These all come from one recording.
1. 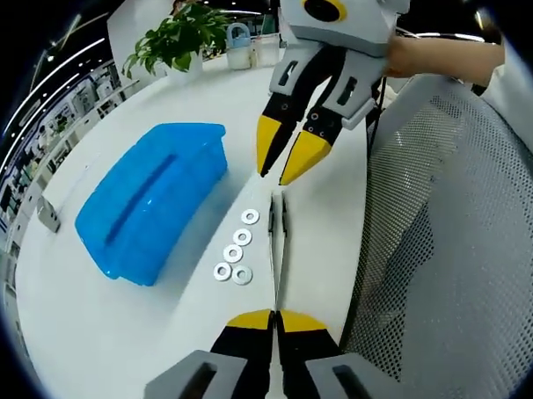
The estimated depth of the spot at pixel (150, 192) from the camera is 19.4 centimetres.
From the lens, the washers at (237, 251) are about 14.4 centimetres away.
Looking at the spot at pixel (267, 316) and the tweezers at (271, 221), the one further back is the tweezers at (271, 221).
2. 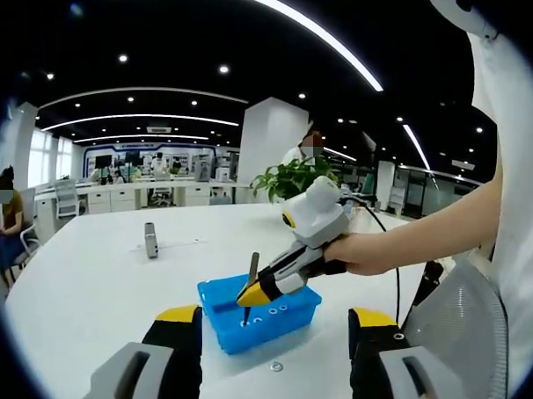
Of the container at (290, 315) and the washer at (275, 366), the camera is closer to the washer.
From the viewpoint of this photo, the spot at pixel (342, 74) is 213.5 centimetres away.
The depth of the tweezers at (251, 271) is 23.6 centimetres.
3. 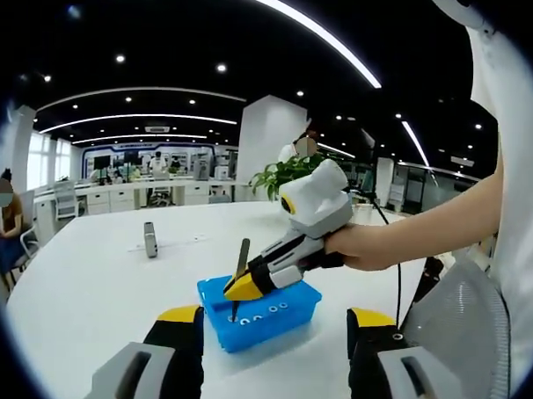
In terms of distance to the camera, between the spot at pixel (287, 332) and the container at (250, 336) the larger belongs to the spot at pixel (287, 332).
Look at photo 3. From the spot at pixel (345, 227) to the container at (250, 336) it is 18.1 centimetres.
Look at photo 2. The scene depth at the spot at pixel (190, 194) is 254.7 centimetres.
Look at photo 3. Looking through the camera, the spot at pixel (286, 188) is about 21.1 centimetres away.
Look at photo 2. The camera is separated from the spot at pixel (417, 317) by 20.7 centimetres.
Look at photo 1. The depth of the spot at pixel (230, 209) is 17.2 centimetres.
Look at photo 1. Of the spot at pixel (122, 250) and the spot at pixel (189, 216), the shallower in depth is the spot at pixel (122, 250).
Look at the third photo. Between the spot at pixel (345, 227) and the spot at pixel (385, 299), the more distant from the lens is the spot at pixel (385, 299).
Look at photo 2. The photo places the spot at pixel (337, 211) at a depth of 20.9 centimetres.
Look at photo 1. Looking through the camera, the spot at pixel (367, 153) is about 21.9 centimetres away.
